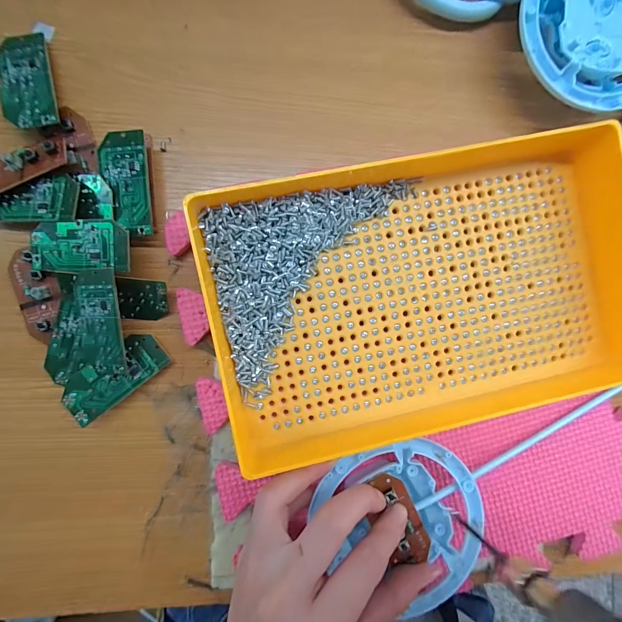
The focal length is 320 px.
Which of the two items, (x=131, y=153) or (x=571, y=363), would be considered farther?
(x=571, y=363)

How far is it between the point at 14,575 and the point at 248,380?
0.645ft

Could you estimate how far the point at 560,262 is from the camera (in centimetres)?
20.7

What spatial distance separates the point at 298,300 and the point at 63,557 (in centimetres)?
21.9

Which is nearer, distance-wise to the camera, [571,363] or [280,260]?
[280,260]

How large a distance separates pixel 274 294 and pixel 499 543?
0.729 feet

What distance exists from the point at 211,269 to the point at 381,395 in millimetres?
125

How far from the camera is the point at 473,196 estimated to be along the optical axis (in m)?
0.20

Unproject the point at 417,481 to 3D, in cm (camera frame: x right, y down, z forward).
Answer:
(6.7, 10.7, 20.1)

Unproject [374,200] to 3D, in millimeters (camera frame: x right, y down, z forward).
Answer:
(38, -66, 191)

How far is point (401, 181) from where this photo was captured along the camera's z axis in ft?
0.63

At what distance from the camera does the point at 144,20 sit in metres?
0.20

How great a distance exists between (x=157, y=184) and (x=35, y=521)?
0.22 meters

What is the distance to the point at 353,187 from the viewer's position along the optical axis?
187 millimetres

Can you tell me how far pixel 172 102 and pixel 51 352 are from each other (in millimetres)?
171

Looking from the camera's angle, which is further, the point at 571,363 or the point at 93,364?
the point at 571,363

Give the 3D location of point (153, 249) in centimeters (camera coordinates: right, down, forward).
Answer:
(-9.9, -3.9, 20.0)

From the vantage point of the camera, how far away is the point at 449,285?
0.20 meters

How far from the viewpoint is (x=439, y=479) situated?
210 millimetres

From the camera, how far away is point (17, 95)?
0.600 feet

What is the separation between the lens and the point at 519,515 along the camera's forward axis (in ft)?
0.70
